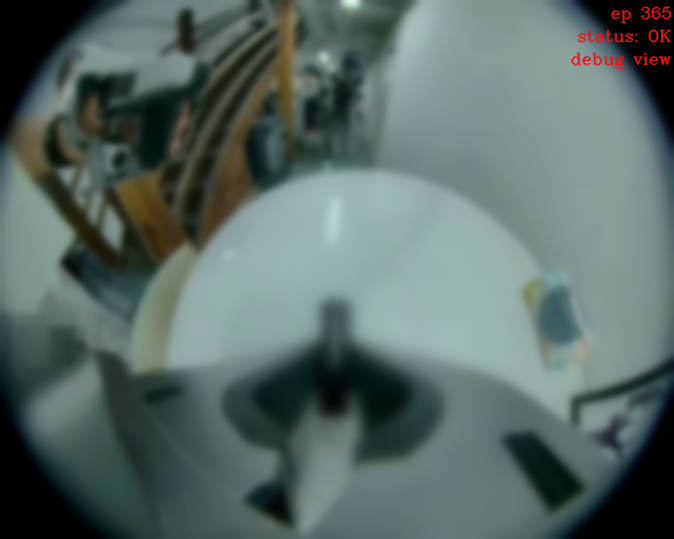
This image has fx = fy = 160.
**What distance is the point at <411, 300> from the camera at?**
14.2 cm

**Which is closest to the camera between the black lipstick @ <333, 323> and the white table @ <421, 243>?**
The black lipstick

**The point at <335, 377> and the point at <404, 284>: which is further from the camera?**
The point at <404, 284>

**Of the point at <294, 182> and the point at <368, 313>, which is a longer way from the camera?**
The point at <294, 182>

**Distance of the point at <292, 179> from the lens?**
177.0 cm

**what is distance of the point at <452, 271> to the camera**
16.5 cm

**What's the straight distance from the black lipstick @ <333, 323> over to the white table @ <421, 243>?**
15.0 cm

